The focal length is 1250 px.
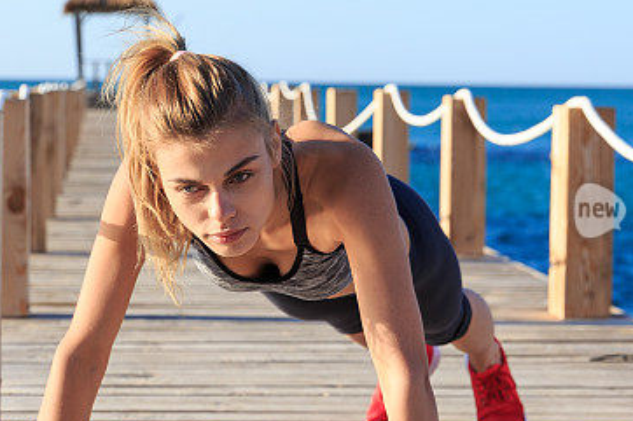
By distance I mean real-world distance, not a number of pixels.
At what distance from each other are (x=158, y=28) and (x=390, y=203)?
0.59m

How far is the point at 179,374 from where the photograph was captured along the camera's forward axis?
4592mm

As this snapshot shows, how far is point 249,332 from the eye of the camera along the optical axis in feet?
18.0

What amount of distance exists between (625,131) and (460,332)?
194ft

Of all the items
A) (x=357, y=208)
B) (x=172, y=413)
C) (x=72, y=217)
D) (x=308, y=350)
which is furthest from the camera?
(x=72, y=217)

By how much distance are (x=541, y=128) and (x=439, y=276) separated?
2610 mm

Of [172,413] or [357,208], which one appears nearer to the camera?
[357,208]

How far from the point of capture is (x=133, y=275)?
2.67 m

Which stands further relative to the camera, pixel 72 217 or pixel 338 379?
pixel 72 217

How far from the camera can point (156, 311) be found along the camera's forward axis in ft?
19.9

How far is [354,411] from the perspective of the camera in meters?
4.07

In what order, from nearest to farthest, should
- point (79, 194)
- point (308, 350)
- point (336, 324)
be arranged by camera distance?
point (336, 324) → point (308, 350) → point (79, 194)

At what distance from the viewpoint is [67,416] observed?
259 centimetres

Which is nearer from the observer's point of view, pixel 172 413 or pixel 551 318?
pixel 172 413

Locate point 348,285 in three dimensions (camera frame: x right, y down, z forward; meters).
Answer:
(0.08, 0.19, 3.13)

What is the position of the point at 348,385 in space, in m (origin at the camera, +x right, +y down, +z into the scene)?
(0.11, 0.62, 4.44)

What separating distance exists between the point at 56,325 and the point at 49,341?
36 cm

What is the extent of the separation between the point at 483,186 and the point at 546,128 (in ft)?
6.52

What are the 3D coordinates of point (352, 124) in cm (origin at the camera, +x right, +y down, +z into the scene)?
(24, -57, 838)

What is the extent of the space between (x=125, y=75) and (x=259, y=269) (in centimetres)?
60

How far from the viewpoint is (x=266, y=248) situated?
2.78m

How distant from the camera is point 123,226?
8.62ft

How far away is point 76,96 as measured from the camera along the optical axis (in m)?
17.9
